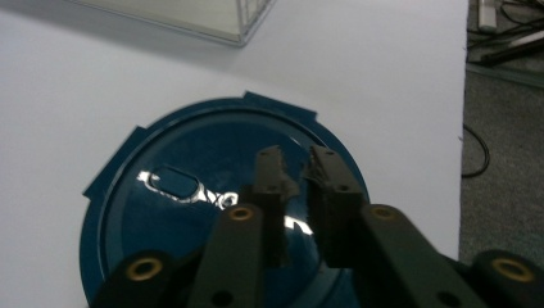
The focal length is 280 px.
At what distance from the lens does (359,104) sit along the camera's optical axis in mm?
272

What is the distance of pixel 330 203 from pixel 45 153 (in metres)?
0.272

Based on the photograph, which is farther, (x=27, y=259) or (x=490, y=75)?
(x=490, y=75)

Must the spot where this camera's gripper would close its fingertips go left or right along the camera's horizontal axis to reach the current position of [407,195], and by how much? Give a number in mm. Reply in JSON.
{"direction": "right", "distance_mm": 102}

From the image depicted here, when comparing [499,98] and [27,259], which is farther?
[499,98]

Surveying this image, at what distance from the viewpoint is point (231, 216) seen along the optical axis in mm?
75

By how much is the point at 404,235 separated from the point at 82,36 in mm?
391

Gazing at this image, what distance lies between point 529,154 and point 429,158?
1236 millimetres

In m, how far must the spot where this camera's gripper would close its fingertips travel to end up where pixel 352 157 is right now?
0.128

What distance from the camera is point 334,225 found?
0.269 feet

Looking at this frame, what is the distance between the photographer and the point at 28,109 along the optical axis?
0.269 m

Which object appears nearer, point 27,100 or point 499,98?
point 27,100

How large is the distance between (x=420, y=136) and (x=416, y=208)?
71 mm

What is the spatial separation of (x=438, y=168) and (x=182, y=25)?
0.304 meters

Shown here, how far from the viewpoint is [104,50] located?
31.0 centimetres

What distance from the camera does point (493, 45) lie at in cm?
133.5

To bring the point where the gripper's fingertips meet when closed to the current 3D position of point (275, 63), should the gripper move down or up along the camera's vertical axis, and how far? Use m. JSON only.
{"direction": "up", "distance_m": 0.103}

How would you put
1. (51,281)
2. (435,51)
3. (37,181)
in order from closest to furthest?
(51,281)
(37,181)
(435,51)

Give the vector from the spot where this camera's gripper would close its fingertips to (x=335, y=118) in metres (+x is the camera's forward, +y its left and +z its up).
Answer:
(0.151, -0.051, 0.040)

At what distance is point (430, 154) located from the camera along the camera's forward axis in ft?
0.804

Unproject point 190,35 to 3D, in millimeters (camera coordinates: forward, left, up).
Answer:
(321, 94, 137)

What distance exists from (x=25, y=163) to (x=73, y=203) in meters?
0.065

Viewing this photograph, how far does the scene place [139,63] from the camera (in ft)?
0.982

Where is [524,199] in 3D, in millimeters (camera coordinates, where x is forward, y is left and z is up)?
(1008, -919, -167)

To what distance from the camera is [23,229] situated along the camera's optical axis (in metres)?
0.212

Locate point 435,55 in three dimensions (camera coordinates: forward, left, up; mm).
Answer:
(306, -181, 108)

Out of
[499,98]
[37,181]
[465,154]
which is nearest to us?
[37,181]
